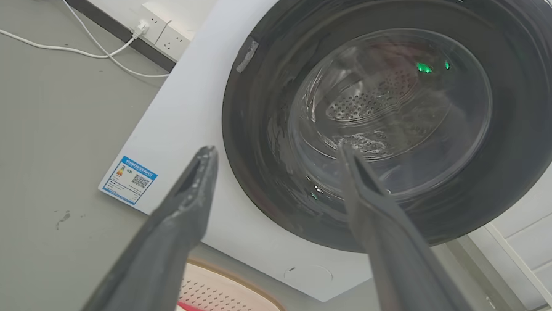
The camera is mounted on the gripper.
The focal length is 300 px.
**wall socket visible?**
yes

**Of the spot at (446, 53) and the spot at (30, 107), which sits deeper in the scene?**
My answer is the spot at (30, 107).

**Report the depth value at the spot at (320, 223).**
Close to 54.9 centimetres.

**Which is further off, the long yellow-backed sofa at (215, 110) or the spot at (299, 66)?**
I don't see a long yellow-backed sofa.

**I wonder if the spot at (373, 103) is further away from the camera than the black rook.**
I can't find the black rook in this picture.

